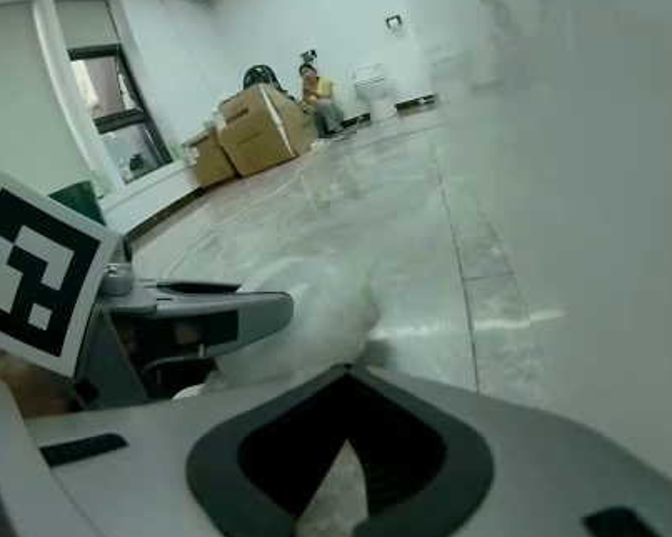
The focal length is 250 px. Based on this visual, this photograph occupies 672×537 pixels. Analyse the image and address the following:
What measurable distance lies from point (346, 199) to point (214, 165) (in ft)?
6.45

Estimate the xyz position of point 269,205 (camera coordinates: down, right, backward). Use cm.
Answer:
(-23.2, -25.2, -91.2)

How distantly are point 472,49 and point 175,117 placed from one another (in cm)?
284.9

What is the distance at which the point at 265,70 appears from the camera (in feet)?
6.18

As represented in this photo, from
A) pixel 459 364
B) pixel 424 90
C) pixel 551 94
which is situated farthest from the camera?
pixel 424 90

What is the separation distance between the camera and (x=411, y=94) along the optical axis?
2500 mm

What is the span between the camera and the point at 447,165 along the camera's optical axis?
1.984 feet

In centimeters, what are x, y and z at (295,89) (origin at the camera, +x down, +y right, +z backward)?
(-231.1, -54.5, -278.7)

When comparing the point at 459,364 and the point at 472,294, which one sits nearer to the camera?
the point at 459,364

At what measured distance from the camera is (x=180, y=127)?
6.878 ft

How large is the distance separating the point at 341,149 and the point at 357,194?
0.97 meters

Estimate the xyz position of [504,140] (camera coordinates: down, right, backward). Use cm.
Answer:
(-12.5, 16.9, -20.2)

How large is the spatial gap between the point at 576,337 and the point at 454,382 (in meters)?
0.11

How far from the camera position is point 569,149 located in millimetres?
101

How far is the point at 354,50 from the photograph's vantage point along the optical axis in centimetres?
233.5

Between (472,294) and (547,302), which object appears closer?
(547,302)

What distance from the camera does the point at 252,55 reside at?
2.58 m

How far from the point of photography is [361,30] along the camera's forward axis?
7.101ft

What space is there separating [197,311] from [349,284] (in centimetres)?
12.4

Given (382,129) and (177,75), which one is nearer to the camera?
(382,129)

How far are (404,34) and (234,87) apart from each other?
2.23m

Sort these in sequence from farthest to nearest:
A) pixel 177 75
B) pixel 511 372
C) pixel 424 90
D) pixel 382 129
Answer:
pixel 424 90, pixel 177 75, pixel 382 129, pixel 511 372

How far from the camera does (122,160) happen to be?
1.88m
